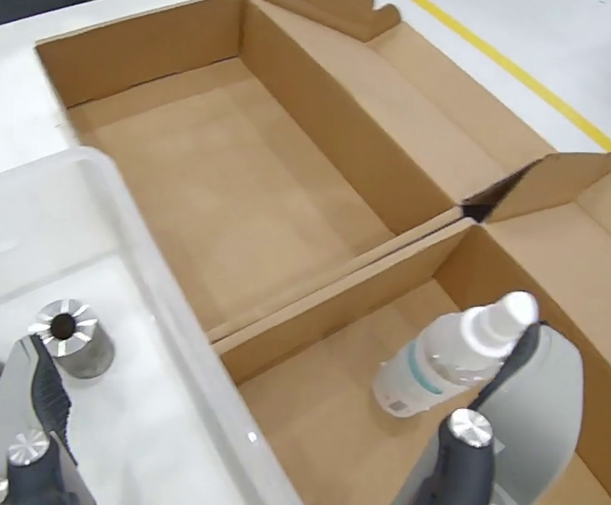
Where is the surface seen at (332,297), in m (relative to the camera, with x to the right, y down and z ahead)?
(0.014, 0.028, 0.249)

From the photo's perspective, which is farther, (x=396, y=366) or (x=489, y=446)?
(x=396, y=366)

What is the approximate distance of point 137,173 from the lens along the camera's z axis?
361 mm

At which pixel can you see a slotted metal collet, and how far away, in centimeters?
[74,335], 22.3 centimeters

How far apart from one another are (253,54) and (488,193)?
0.294 metres

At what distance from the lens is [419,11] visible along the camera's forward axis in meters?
1.936

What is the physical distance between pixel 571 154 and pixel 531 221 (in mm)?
55

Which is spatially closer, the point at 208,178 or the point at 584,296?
the point at 584,296

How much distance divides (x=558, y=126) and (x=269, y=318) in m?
1.749

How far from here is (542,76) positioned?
1.808 metres

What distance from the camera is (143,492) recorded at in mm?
224

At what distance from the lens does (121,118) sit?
0.396 m

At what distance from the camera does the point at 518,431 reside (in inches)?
3.28

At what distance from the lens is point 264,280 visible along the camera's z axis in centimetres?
32.0

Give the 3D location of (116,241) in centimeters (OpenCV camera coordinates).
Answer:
(-15.2, -0.9, 30.7)

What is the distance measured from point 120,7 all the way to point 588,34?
96.73 inches

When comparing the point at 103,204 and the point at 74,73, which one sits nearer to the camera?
the point at 103,204

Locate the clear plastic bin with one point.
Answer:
[178,357]

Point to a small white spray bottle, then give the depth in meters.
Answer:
(436, 371), 0.209 meters

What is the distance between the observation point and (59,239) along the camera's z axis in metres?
0.273
